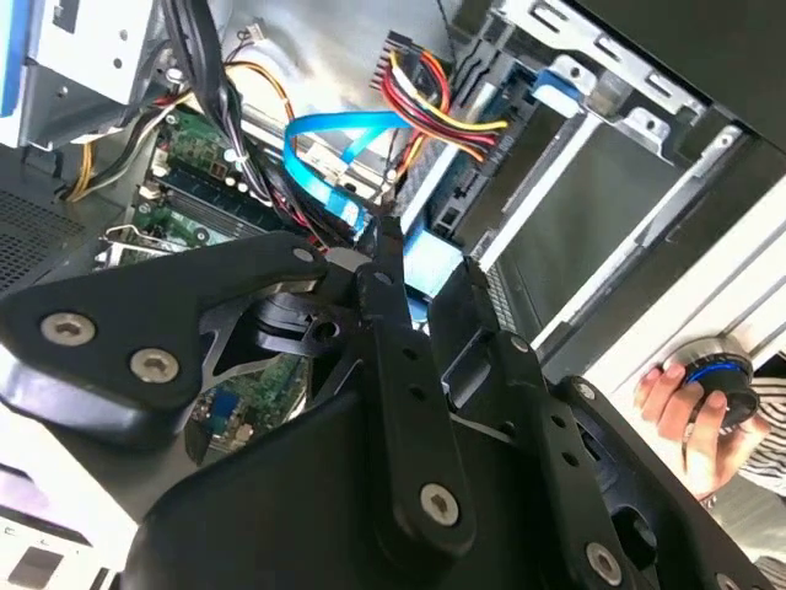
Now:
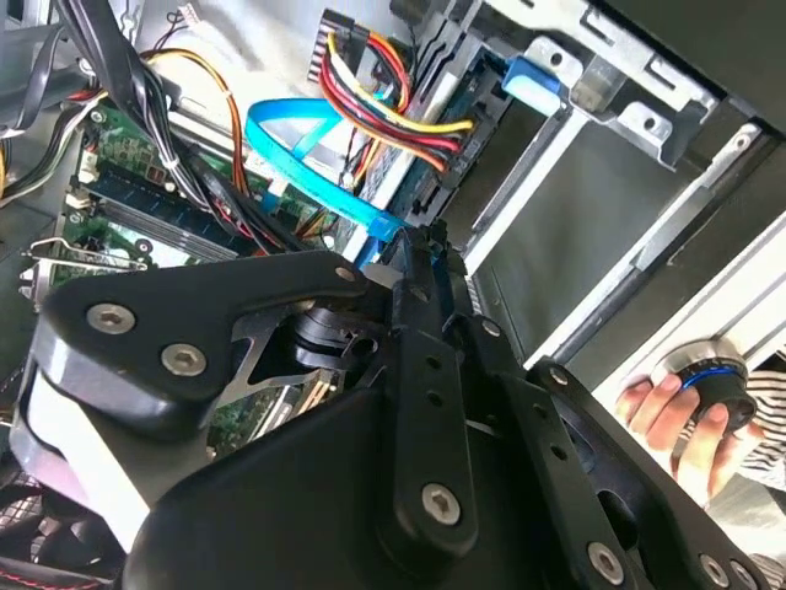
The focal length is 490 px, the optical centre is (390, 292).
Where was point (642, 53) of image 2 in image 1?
[644, 68]
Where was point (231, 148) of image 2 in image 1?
[282, 149]
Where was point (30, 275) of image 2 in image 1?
[103, 258]
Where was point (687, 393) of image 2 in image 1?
[693, 385]
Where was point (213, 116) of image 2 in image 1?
[269, 120]
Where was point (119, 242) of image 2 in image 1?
[179, 231]
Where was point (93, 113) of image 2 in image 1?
[169, 116]
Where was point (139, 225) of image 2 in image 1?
[199, 215]
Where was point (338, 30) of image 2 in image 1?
[399, 47]
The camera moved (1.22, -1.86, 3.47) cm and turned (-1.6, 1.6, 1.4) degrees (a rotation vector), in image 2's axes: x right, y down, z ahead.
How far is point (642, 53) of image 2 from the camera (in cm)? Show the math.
In image 1: (644, 68)
Lens distortion: small
With the camera's turn undone = (644, 68) rotated by (1.6, -1.6, -1.4) degrees = (624, 48)
Disparity in x = 624 - 642 = -18 px
Pixels from centre = 624 - 390 = 234 px
Depth = (focal length * move right - pixels from centre * move ahead) / disparity = (490 * 1.22 - 234 * 3.47) / (-18) = (597.8 - 811.98) / (-18) = -214.18 / (-18) = 11.9 cm
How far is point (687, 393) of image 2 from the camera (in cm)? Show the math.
In image 1: (693, 385)
Lens distortion: small
With the camera's turn undone = (693, 385) rotated by (1.6, -1.6, -1.4) degrees = (675, 362)
Disparity in y = 362 - 393 = -31 px
Pixels from centre = 362 - 292 = 70 px
Depth = (focal length * move down - pixels from centre * move ahead) / disparity = (490 * (-1.86) - 70 * 3.47) / (-31) = (-911.4 - 242.9) / (-31) = -1154.3 / (-31) = 37.2 cm
